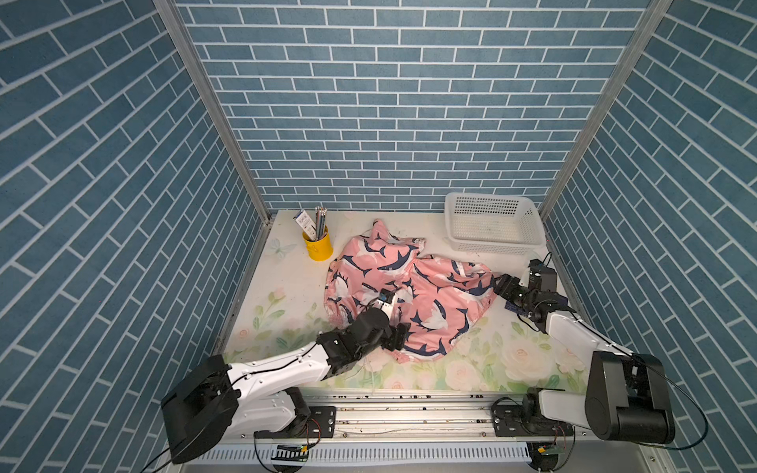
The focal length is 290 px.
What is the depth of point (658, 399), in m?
0.426
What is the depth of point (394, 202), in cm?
121.7
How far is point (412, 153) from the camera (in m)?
1.041
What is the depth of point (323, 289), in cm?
100.6
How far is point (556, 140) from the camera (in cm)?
101.7
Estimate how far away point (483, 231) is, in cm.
117.9
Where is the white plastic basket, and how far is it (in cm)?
(482, 223), 121.4 cm
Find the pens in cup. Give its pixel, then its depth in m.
(320, 213), 0.998 m
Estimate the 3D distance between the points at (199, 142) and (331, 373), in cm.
76.0
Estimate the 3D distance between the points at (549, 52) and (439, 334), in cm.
85.3
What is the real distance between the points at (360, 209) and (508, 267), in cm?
63.9
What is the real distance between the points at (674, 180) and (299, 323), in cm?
107.1
